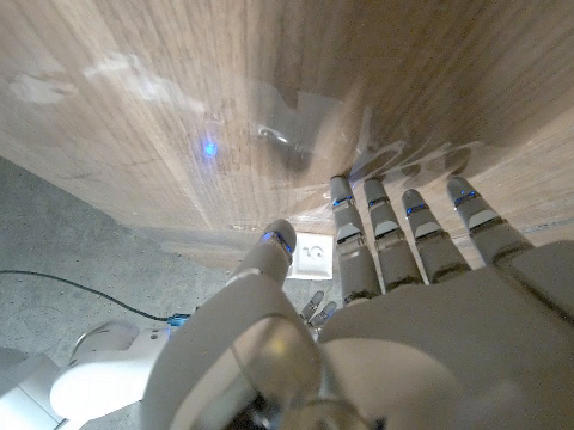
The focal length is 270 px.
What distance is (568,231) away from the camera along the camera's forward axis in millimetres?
244

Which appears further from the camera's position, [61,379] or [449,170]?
[61,379]

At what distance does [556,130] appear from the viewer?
11.3 centimetres

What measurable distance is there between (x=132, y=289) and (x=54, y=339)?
238 mm

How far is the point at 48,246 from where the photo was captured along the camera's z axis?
981 millimetres

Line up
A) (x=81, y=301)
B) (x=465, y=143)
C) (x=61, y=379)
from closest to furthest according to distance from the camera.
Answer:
(x=465, y=143), (x=61, y=379), (x=81, y=301)

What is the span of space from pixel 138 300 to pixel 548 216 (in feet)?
3.443

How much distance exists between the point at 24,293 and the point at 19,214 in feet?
0.826

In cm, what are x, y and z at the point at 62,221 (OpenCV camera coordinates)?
(-75.6, 2.3, 100.6)

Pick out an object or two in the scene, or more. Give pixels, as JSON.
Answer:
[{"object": "cellophane", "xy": [335, 133]}]

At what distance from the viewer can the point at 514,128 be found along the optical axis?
0.378 ft

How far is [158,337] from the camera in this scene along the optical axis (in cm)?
34.4

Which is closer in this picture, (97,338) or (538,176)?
(538,176)

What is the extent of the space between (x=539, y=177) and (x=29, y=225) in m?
1.322

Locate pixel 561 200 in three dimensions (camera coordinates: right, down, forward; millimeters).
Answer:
(209, -11, 180)

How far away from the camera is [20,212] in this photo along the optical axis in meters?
1.011

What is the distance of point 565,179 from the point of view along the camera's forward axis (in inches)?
5.97

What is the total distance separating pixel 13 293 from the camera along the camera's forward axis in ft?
3.052
